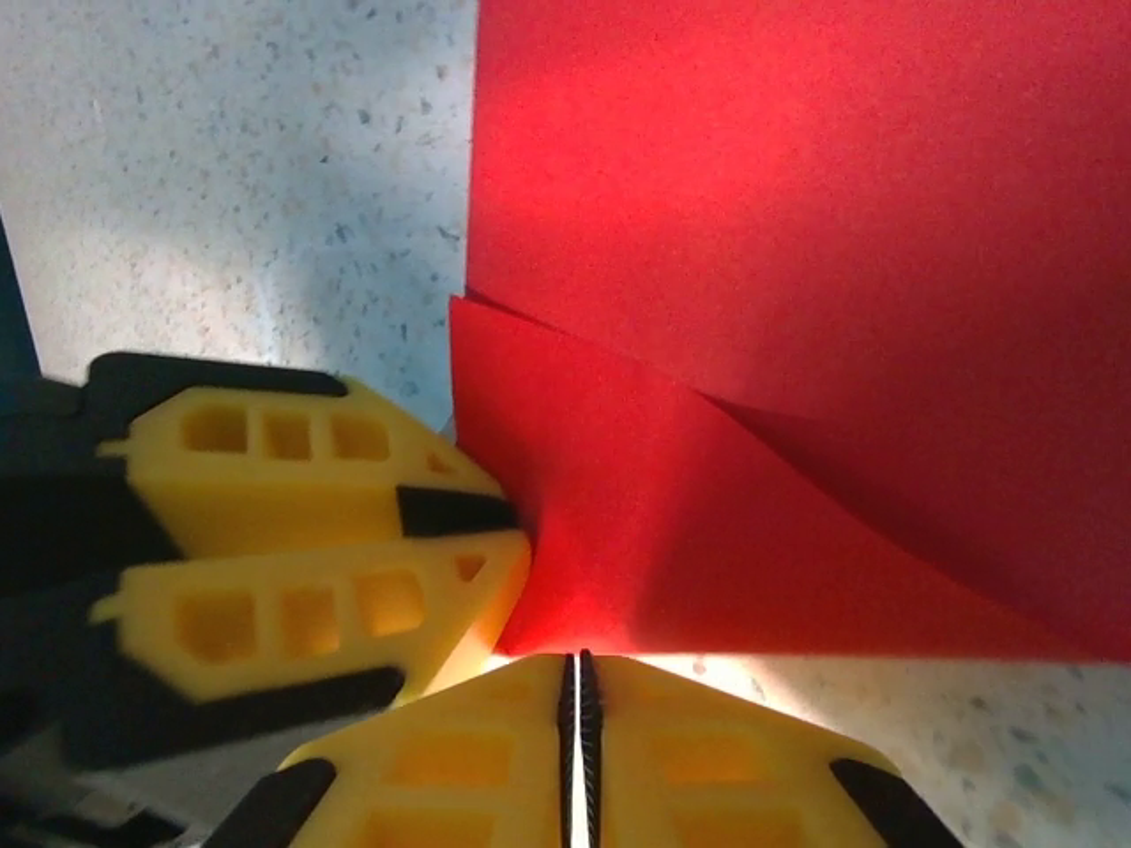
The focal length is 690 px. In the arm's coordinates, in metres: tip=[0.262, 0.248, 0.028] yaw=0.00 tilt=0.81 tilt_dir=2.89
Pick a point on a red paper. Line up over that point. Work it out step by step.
Red paper: at (681, 539)
Spot straight below the gripper: (657, 637)
Gap right in the image: about 0.004 m
Gap up in the image: about 0.018 m
Image right, in the arm's axes = (cos(yaw), sin(yaw)) = (cos(0.00), sin(0.00)) = (1.000, 0.000)
Image up, in the arm's axes = (-sin(yaw), cos(yaw)) = (0.000, 1.000)
Move = gap right * image right + gap up * image up = 0.004 * (1.000, 0.000) + 0.018 * (0.000, 1.000) = (0.004, 0.018) m
Goal = tip + move = (0.262, 0.248) + (0.004, 0.018) = (0.266, 0.266) m
Distance to move = sqrt(0.004^2 + 0.018^2) = 0.018 m
Lined up before the move (within 0.02 m)? 0.018 < 0.02, so yes
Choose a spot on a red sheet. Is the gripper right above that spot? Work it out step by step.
Red sheet: at (845, 212)
Spot straight below the gripper: (657, 637)
Gap right in the image: about 0.023 m
Gap up in the image: about 0.061 m
Image right, in the arm's axes = (cos(yaw), sin(yaw)) = (cos(0.00), sin(0.00)) = (1.000, 0.000)
Image up, in the arm's axes = (-sin(yaw), cos(yaw)) = (0.000, 1.000)
Move = gap right * image right + gap up * image up = 0.023 * (1.000, 0.000) + 0.061 * (0.000, 1.000) = (0.023, 0.061) m
Goal = tip + move = (0.262, 0.248) + (0.023, 0.061) = (0.285, 0.309) m
Distance to move = sqrt(0.023^2 + 0.061^2) = 0.065 m
Lined up (within 0.02 m)? 0.065 >= 0.02, so no
